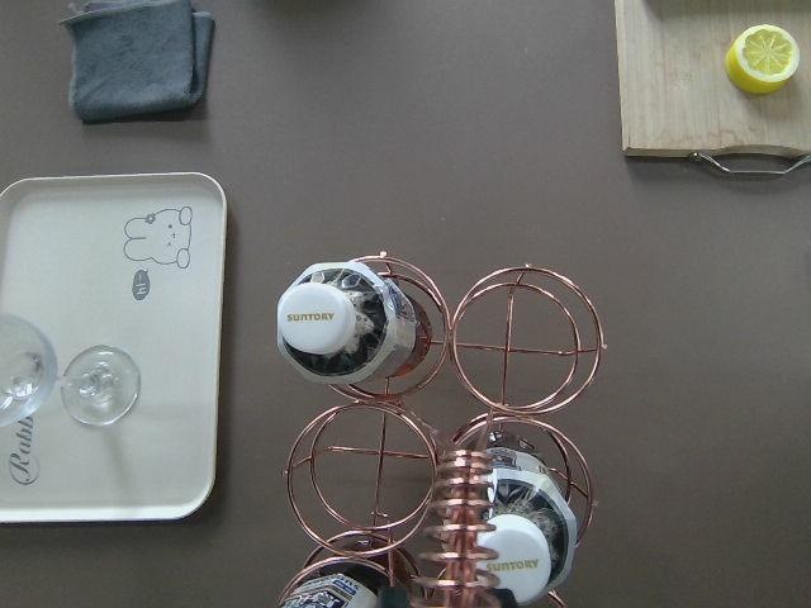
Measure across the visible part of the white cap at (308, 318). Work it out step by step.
Real size ≈ 3.6 cm
Opposite edges: (278, 318), (355, 318)
Apparent size = 355 - 278 = 77 px
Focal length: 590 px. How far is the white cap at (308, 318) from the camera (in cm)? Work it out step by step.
Distance from the camera = focal length × real size / apparent size = 590 × 3.6 / 77 = 27.6 cm
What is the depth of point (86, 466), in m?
0.51
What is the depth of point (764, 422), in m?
0.50
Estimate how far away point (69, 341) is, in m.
0.54
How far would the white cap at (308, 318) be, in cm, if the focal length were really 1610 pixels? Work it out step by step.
Distance from the camera = focal length × real size / apparent size = 1610 × 3.6 / 77 = 75.3 cm
